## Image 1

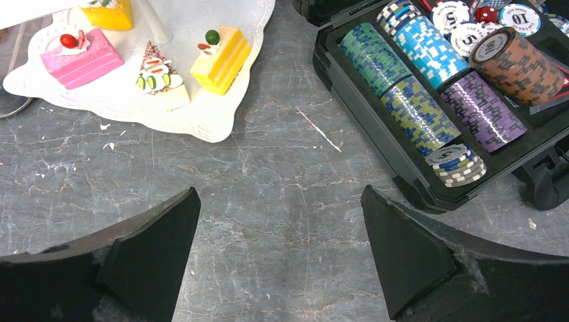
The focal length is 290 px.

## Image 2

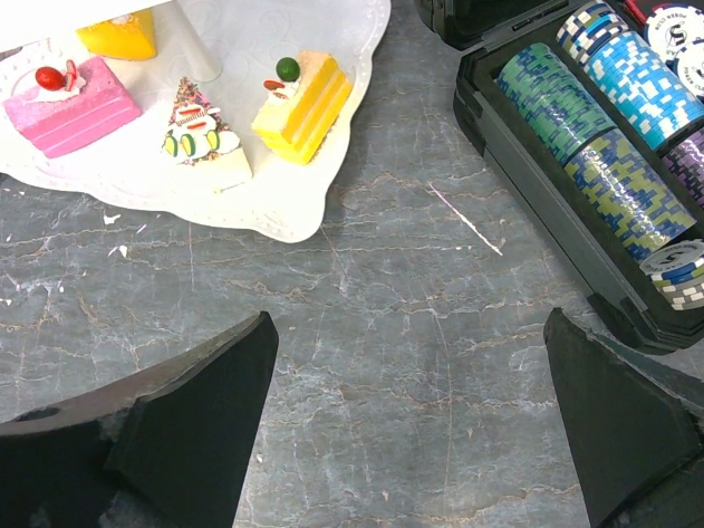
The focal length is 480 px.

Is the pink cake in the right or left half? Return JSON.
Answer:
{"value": "left"}
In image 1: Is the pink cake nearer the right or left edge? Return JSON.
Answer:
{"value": "left"}
